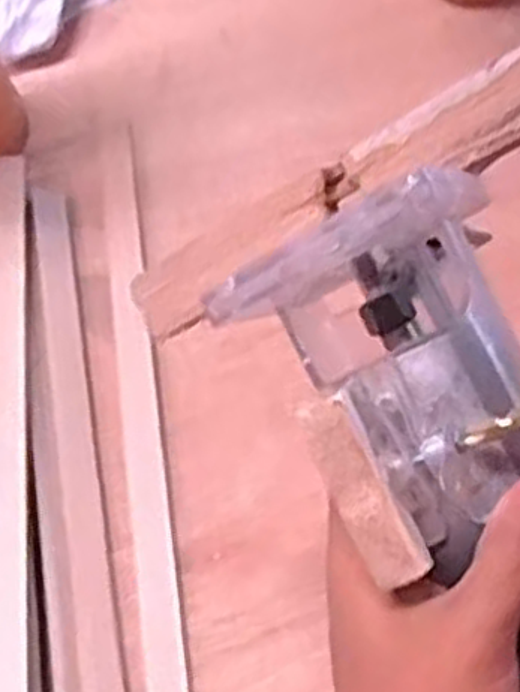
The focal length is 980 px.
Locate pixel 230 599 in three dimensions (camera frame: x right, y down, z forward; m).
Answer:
(-0.018, 0.152, 0.583)

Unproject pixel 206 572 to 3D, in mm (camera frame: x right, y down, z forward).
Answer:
(-32, 137, 593)

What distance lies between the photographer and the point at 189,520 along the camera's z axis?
2.003ft

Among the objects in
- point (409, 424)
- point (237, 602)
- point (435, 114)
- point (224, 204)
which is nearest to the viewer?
point (409, 424)

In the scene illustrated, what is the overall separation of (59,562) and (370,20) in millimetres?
479

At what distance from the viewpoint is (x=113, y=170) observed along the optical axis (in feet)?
2.457

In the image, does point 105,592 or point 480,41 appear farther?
point 480,41

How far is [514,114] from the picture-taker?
329mm

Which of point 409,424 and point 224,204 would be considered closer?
point 409,424

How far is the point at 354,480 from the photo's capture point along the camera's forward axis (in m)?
0.305

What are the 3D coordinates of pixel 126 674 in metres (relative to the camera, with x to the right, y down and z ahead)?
(-0.076, 0.189, 0.566)

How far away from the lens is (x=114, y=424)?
0.641 m

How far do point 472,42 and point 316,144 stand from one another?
0.155 meters

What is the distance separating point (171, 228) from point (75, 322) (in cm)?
9.8

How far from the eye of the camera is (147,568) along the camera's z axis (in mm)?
597

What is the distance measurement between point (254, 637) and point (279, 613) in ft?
0.066

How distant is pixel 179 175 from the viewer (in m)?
0.745

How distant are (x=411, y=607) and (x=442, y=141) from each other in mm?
160

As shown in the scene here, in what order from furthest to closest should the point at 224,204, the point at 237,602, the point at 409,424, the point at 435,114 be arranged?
the point at 224,204, the point at 237,602, the point at 435,114, the point at 409,424

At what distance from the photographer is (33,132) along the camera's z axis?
762 mm

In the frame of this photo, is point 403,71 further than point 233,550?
Yes

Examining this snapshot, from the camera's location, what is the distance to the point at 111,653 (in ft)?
1.872
